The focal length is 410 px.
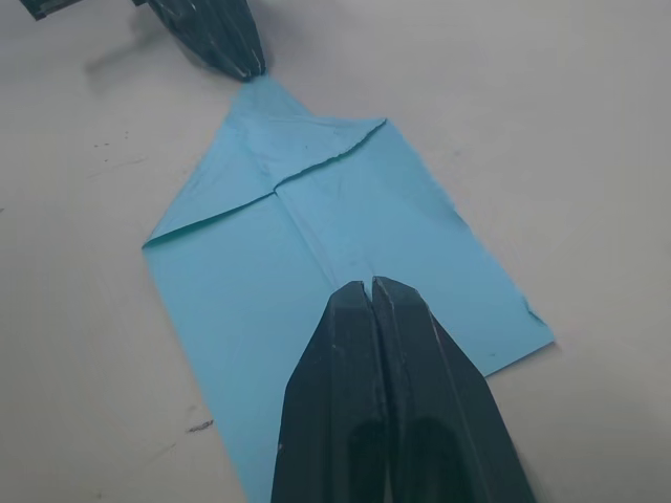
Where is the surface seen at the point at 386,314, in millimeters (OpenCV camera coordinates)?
(9, 12, 73)

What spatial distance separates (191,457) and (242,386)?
0.021 m

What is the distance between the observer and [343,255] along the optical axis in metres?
0.117

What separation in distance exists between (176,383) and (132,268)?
1.61 inches

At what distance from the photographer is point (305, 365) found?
0.228 feet

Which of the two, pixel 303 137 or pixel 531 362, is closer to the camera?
pixel 531 362

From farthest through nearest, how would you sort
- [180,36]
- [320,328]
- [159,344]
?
[180,36]
[159,344]
[320,328]

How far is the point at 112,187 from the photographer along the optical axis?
0.486 ft

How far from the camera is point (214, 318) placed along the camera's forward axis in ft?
0.350

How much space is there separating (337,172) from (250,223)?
3.3 cm

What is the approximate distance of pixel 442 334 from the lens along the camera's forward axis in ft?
0.236

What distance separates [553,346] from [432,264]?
36 mm

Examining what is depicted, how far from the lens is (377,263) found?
11.5 centimetres

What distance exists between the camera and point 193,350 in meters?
0.108

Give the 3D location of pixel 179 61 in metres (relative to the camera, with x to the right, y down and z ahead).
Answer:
(-0.072, -0.086, 0.187)

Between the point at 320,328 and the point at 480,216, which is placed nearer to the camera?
the point at 320,328

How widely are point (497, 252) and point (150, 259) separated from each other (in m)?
0.103

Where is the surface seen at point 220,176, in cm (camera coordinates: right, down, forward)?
(-3.8, -2.4, 13.5)

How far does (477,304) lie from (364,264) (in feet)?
0.104

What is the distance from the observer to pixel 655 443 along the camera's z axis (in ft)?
0.298

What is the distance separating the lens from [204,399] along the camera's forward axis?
0.335 feet

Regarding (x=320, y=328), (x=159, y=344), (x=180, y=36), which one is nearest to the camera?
(x=320, y=328)
